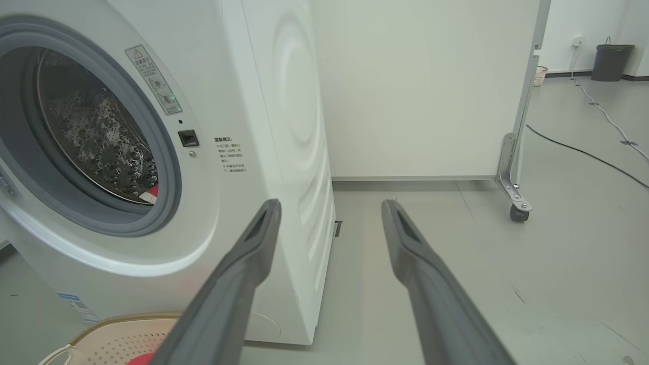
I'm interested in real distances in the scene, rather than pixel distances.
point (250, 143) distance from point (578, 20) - 158.5 in.
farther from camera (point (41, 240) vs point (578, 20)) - Point (578, 20).
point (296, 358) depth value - 19.8 in.
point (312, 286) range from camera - 20.4 in.
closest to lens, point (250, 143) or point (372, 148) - Point (250, 143).
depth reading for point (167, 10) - 9.9 in.
